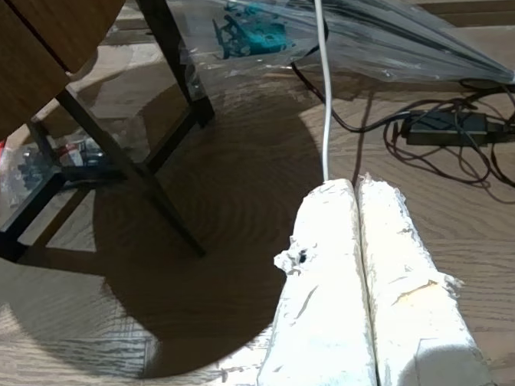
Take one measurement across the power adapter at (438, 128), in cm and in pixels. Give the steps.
Physical size: about 14.9 cm
Opposite edges: (403, 128), (505, 128)
Size in the image = 505 - 403 = 102 px
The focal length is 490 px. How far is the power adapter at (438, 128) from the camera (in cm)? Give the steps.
Distance = focal length * physical size / size in the image = 490 * 14.9 / 102 = 71.6 cm
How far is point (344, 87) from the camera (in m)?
0.754
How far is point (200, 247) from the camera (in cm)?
66.0
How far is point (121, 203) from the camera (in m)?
0.728
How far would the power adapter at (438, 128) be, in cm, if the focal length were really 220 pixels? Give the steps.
Distance = focal length * physical size / size in the image = 220 * 14.9 / 102 = 32.1 cm
